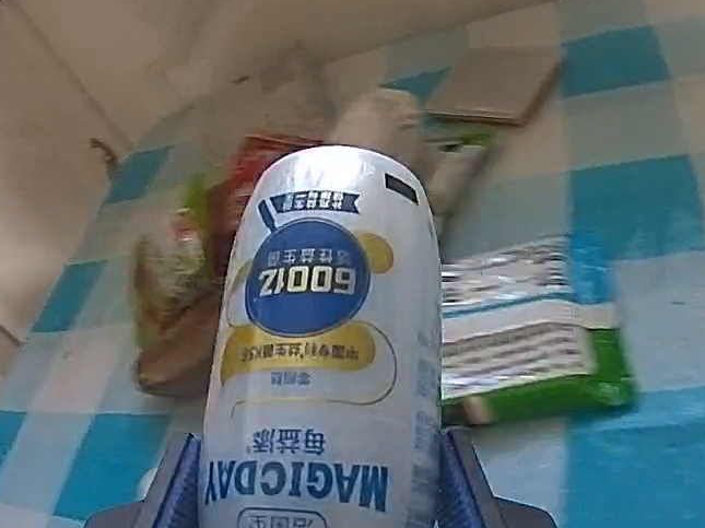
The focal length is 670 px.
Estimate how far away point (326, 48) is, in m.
0.443
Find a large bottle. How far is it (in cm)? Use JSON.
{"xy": [320, 429], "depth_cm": 10.2}
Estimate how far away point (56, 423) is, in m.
0.319
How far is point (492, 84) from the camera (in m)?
0.328
